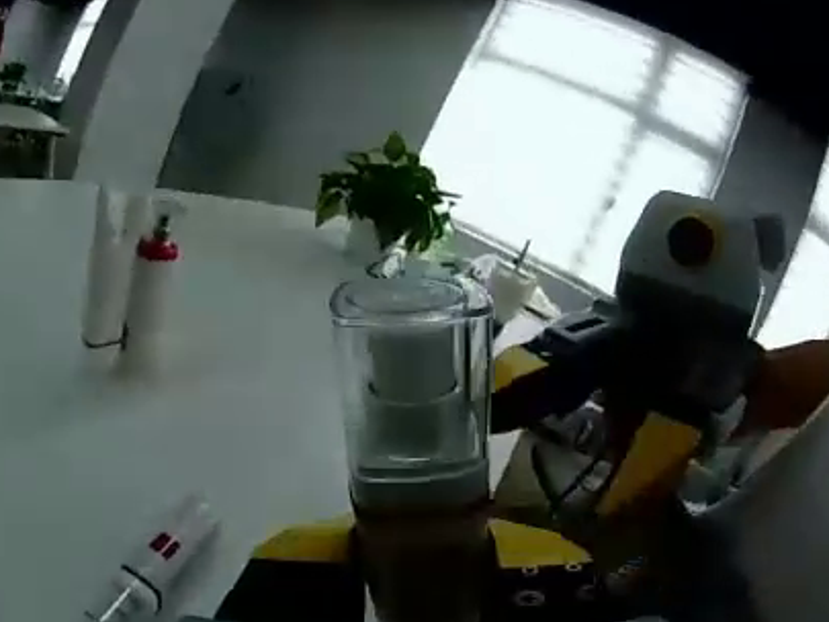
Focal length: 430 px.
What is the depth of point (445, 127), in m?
2.608
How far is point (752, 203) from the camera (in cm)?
203.9
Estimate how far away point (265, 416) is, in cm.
40.3
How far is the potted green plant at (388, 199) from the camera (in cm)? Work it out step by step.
Physical span ≈ 28.5 cm
Opposite edges: (352, 230), (426, 168)
Apparent span = √((426 - 352)² + (230 - 168)²) = 97 px
Depth = focal length · physical span / apparent span = 430 · 28.5 / 97 = 126.3 cm
